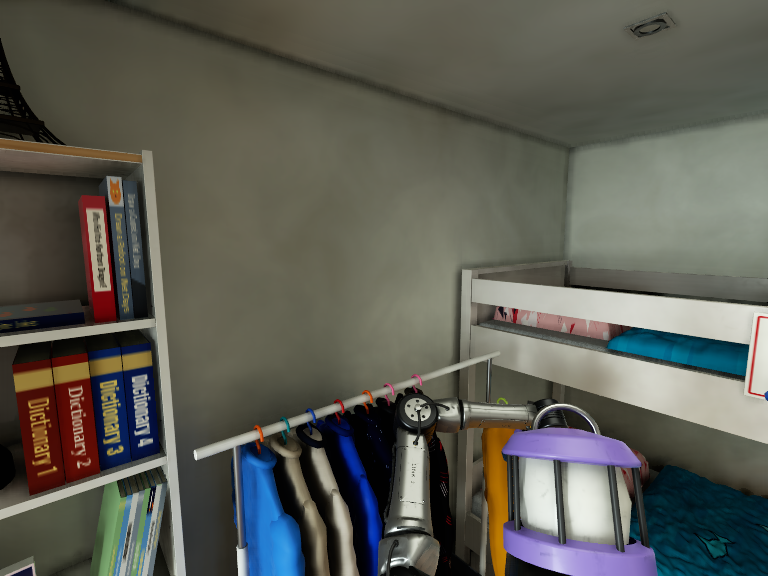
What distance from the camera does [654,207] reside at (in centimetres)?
211.9

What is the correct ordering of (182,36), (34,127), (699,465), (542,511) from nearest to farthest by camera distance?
(542,511) < (34,127) < (182,36) < (699,465)

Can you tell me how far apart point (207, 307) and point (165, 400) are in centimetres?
37.2

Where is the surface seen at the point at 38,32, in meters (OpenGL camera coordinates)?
(-0.758, 0.561, -0.843)

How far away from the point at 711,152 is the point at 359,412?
85.07 inches

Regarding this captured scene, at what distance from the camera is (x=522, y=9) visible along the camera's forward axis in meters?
0.951

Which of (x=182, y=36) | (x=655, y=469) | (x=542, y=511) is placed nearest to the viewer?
(x=542, y=511)

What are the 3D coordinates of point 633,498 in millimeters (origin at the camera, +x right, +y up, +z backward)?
(1241, -1047, -1909)

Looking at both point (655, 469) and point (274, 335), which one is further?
point (655, 469)

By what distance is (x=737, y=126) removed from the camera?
183.6 cm

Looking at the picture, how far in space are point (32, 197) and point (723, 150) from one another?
2692 mm

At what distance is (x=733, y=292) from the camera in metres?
1.839

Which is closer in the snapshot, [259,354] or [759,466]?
[259,354]

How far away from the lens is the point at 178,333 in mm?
1083

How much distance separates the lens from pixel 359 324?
149.5 cm

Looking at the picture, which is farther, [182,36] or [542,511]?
[182,36]

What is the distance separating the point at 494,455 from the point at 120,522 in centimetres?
95.6

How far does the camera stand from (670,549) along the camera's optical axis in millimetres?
1488

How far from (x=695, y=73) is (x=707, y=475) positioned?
198.7cm

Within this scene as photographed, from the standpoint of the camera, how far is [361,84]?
1392mm

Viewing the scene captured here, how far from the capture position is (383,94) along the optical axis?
146.0cm

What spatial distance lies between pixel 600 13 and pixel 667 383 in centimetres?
109.4

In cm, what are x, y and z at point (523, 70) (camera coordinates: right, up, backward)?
(47.2, 73.7, -130.1)
